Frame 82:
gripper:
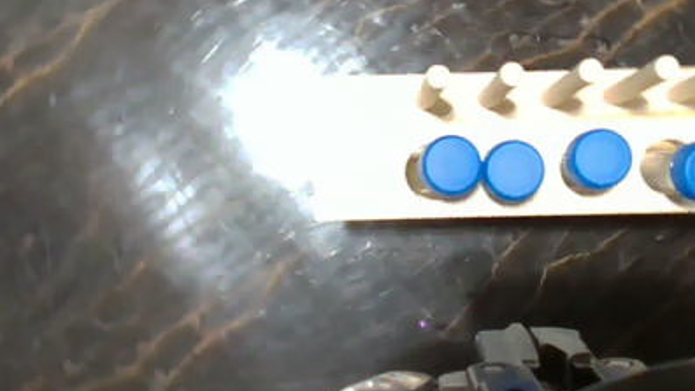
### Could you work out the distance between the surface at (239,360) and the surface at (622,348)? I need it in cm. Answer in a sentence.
A straight line from the surface at (239,360) to the surface at (622,348) would be 18.0 cm long.

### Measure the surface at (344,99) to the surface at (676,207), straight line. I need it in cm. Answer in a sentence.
Between the surface at (344,99) and the surface at (676,207), the distance is 15.8 cm.

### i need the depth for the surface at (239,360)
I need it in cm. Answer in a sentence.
The estimated depth of the surface at (239,360) from the camera is 37.5 cm.

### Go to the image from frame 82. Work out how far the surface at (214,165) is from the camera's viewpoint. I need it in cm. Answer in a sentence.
Measured from the camera, the surface at (214,165) is 37.7 cm away.

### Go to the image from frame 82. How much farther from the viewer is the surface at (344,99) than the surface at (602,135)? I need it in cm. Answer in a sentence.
Subtracting the depth of the surface at (602,135) from that of the surface at (344,99) gives 11.4 cm.

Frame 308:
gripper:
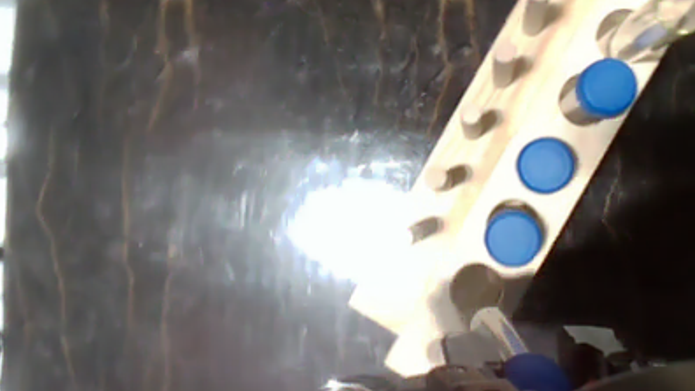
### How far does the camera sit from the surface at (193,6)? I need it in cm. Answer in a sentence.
From the lens, the surface at (193,6) is about 41.9 cm away.

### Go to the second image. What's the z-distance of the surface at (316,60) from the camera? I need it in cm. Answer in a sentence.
Relative to the camera, the surface at (316,60) sits at a depth of 40.9 cm.

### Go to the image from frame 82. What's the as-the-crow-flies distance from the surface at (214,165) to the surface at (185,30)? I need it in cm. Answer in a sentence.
The direct distance between the surface at (214,165) and the surface at (185,30) works out to 6.5 cm.

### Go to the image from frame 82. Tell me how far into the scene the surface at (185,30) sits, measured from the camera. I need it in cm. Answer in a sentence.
The surface at (185,30) sits 37.7 cm from the camera.

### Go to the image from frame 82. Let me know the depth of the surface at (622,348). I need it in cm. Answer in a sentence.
The camera depth at the surface at (622,348) is 37.1 cm.

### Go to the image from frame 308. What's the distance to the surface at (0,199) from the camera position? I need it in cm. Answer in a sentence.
The estimated depth of the surface at (0,199) from the camera is 43.4 cm.

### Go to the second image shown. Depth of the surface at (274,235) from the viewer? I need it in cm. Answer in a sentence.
As far as I can tell, the surface at (274,235) is 41.1 cm from the camera.

